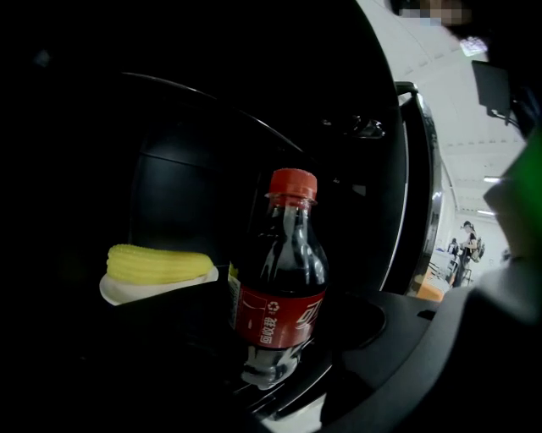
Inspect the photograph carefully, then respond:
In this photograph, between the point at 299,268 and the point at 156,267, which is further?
the point at 156,267

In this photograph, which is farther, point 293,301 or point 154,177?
point 154,177

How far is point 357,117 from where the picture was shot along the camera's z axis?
12.1 centimetres

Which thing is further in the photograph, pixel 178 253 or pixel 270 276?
pixel 178 253

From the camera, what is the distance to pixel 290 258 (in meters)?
0.06

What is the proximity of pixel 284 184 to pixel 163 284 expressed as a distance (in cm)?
19.8

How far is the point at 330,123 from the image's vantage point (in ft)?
0.48

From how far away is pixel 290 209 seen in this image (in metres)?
0.07

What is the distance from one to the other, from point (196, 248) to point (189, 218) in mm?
67

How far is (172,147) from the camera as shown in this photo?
0.648 feet

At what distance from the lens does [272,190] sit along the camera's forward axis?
0.247 feet

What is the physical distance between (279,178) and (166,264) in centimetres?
19.6

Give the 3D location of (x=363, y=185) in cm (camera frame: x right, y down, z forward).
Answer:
(12.9, -4.3, 15.4)

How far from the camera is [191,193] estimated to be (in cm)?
23.7

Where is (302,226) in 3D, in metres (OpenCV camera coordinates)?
(0.017, 0.005, 0.069)

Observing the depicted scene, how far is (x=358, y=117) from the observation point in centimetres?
12.1

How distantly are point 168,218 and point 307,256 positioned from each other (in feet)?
0.89

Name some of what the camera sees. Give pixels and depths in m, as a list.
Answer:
- yellow corn cob (156, 264): 0.136 m
- cola bottle (279, 287): 0.056 m
